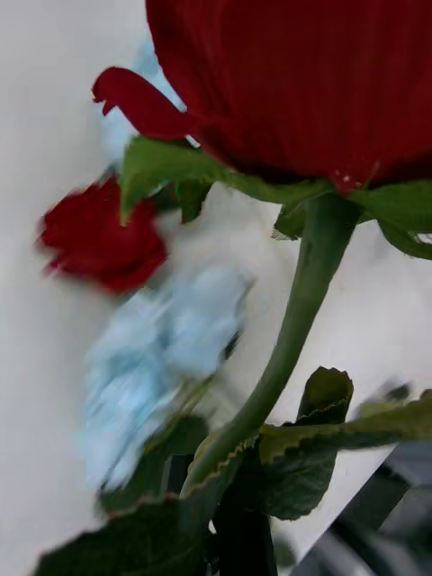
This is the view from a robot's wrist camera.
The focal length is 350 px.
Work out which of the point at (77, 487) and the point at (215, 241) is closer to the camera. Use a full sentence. In the comparison between the point at (77, 487) and the point at (215, 241), the closer to the camera is the point at (77, 487).
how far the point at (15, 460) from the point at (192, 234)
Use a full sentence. From the point at (15, 460) to the point at (192, 234) it is 0.224 m.
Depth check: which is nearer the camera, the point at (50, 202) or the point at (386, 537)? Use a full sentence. Between the point at (50, 202) and the point at (386, 537), the lens is nearest to the point at (50, 202).
